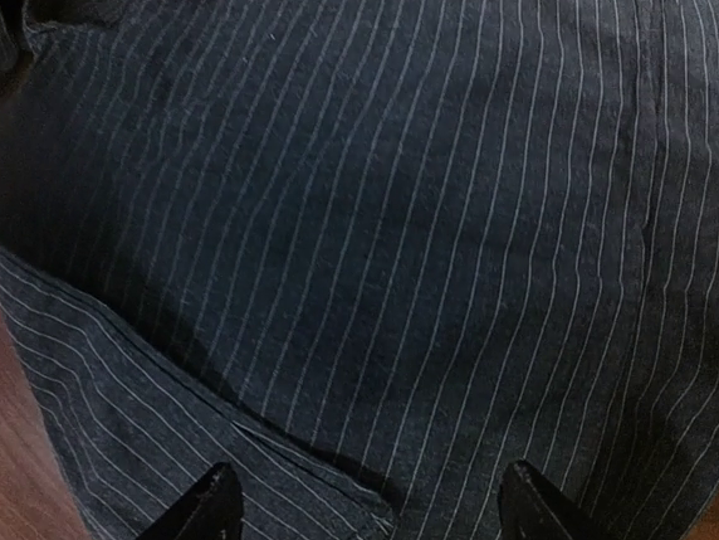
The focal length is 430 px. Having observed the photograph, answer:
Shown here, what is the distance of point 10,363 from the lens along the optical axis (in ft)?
0.658

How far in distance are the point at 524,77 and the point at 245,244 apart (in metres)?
0.166

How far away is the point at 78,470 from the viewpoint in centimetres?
18.1

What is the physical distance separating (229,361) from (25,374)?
0.438ft

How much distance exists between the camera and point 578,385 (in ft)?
0.561

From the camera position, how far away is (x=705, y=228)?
0.176 m

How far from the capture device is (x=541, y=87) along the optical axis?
0.646 feet

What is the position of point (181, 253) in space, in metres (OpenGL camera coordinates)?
(-0.084, 0.007, -0.189)

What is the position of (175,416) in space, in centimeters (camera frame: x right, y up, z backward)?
(-8.6, -6.9, -18.0)

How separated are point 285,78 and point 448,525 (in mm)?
234

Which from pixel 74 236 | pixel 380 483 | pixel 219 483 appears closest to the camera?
pixel 219 483

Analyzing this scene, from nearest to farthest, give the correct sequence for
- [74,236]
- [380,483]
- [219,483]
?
[219,483] → [380,483] → [74,236]

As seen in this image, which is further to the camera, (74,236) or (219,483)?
(74,236)

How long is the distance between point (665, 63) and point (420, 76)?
16.0 centimetres

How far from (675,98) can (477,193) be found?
0.148 meters

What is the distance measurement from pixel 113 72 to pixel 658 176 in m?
0.323

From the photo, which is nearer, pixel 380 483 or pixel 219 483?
pixel 219 483

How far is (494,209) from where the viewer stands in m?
0.187

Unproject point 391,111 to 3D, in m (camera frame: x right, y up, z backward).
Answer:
(0.016, 0.077, -0.198)

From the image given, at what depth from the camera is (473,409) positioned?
0.174 meters

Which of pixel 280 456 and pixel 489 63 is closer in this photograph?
pixel 280 456

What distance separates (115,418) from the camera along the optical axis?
182mm

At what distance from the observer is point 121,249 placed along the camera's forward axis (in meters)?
0.194
